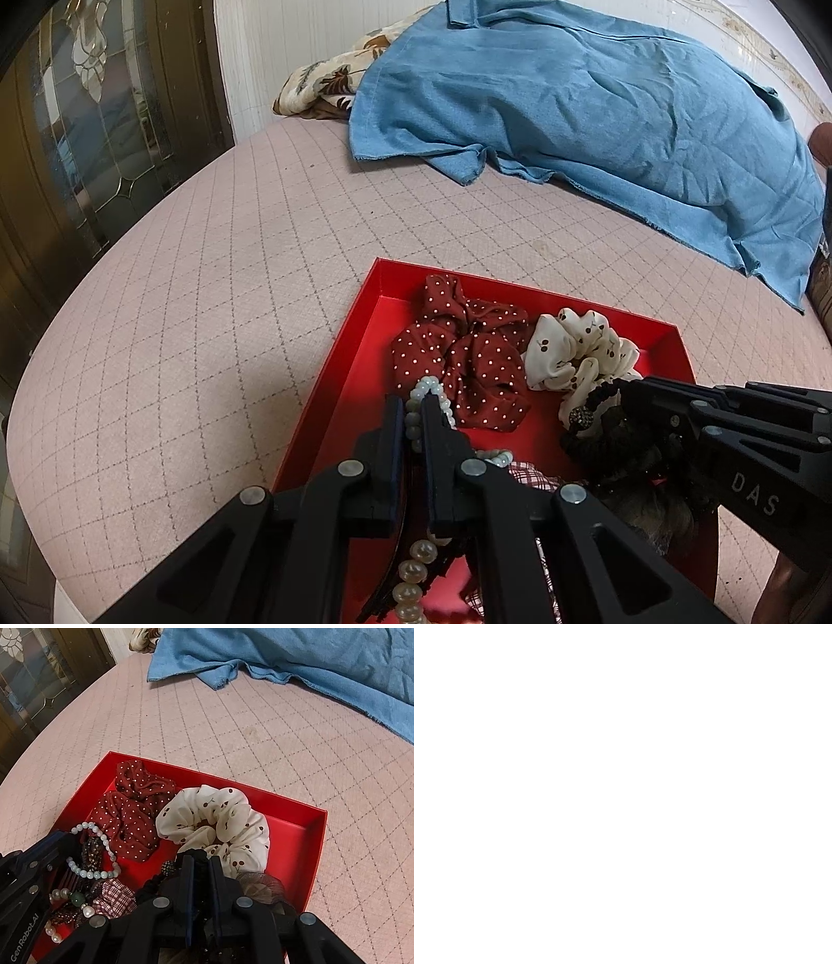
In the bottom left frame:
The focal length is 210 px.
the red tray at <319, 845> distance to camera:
13.0 cm
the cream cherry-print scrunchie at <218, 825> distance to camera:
15.4 cm
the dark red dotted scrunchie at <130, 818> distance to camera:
16.7 cm
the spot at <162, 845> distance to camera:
17.5 cm
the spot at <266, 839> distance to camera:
15.4 cm
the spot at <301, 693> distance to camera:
30.3 cm
